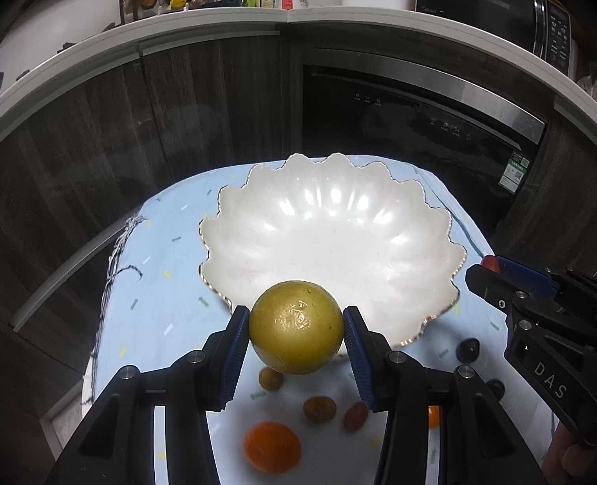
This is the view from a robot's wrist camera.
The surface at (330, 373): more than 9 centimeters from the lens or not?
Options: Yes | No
Yes
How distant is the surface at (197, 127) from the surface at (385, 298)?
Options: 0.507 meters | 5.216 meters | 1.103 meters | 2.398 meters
0.507 meters
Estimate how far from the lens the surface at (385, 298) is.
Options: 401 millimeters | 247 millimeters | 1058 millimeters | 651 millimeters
247 millimeters
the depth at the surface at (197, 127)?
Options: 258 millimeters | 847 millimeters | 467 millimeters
467 millimeters
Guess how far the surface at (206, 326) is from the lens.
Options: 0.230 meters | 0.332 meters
0.230 meters
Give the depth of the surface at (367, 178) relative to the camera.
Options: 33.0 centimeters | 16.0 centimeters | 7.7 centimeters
33.0 centimeters
